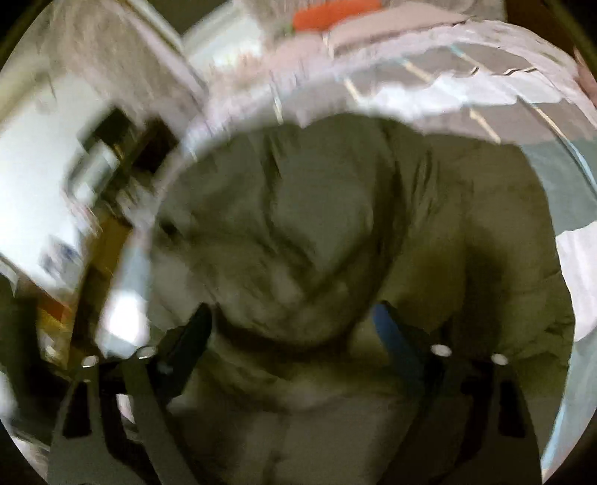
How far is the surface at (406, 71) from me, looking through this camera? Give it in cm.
41.5 centimetres.
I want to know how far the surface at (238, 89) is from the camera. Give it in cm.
92.2 centimetres.
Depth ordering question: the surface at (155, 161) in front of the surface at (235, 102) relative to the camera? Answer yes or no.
No.
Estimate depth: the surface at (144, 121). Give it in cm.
145.1 centimetres.
